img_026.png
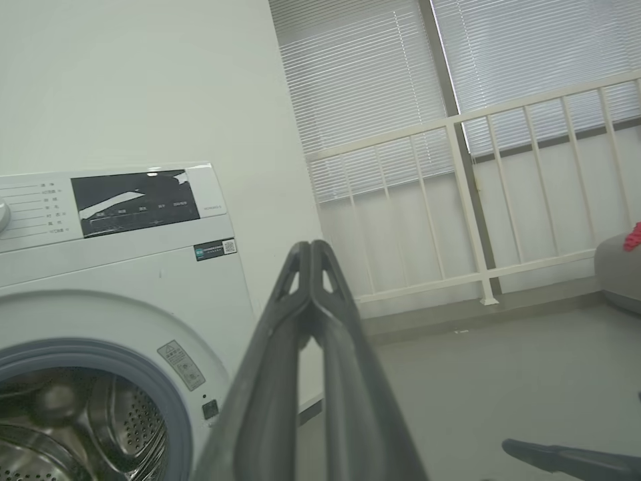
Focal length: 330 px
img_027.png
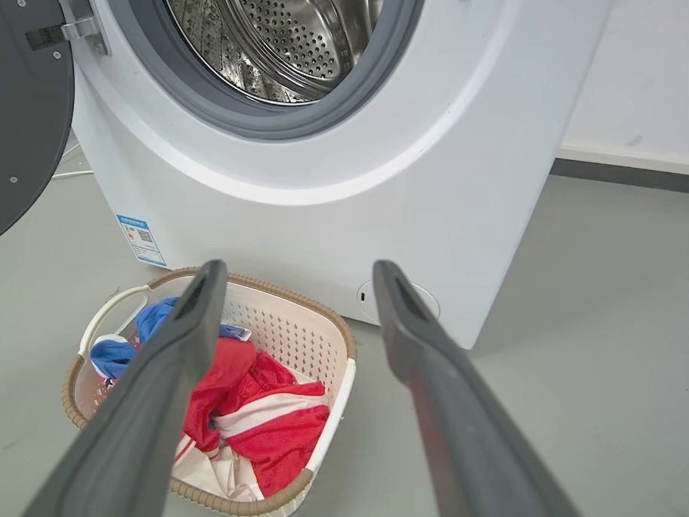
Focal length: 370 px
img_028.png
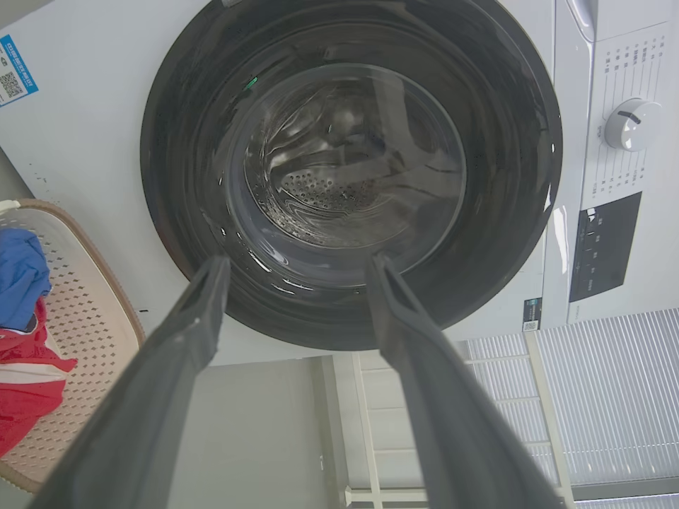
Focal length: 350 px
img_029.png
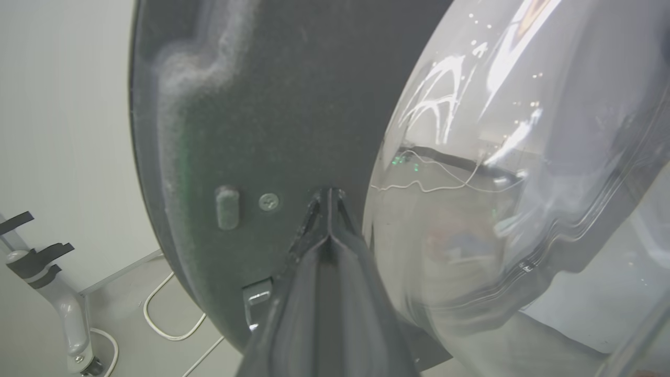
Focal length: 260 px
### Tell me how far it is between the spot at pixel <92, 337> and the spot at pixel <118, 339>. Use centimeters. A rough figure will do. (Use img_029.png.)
8

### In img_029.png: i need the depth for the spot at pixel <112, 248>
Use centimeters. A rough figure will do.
77

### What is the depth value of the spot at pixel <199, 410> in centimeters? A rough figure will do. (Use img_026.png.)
49

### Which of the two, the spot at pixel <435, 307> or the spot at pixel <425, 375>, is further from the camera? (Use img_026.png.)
spot at pixel <435, 307>

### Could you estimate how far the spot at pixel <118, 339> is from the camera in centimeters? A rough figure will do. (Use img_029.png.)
68

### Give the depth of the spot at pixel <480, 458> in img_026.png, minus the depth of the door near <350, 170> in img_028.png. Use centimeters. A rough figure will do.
39

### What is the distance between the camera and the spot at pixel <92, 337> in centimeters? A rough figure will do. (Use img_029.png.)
68

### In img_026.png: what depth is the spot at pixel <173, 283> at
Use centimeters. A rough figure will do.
46

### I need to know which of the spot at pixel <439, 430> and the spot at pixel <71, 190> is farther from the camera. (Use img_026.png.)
spot at pixel <439, 430>

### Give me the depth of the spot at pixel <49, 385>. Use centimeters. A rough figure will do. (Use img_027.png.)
54

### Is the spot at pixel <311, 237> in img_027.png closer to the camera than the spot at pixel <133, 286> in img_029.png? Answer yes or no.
Yes.

